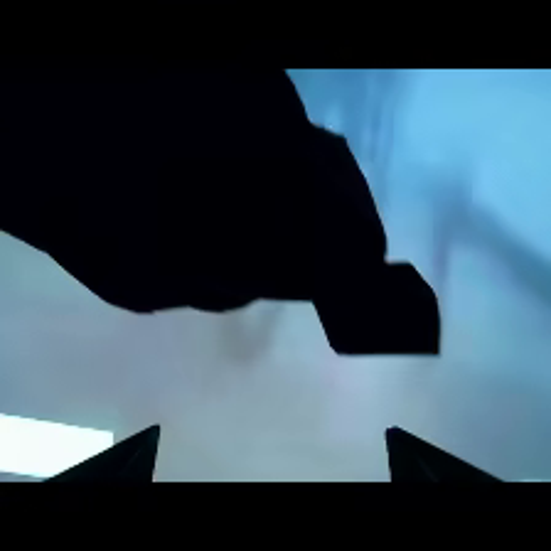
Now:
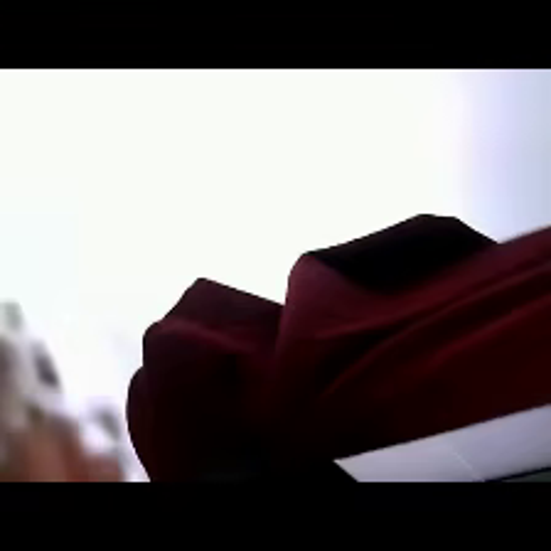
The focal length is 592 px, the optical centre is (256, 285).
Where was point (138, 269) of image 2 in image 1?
out of view
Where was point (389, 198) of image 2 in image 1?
out of view
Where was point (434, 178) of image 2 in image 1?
out of view
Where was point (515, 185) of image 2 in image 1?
out of view
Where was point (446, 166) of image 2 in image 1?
out of view
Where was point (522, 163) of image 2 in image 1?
out of view
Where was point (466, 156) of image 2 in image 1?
out of view
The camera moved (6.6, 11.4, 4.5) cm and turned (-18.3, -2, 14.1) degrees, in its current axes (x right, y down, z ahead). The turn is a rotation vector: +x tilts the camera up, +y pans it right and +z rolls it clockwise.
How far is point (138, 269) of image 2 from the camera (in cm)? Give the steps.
In image 1: out of view, so can't triangulate
Depth: about 31.1 cm
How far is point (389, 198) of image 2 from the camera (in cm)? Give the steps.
In image 1: out of view, so can't triangulate
Depth: about 32.0 cm
